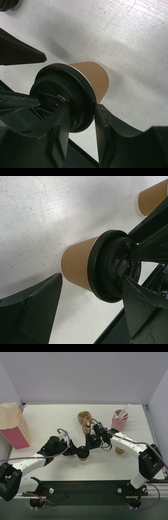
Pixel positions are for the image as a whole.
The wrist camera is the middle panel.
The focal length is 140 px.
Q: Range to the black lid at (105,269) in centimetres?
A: 13.4
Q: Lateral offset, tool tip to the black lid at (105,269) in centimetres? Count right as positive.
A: 1.4
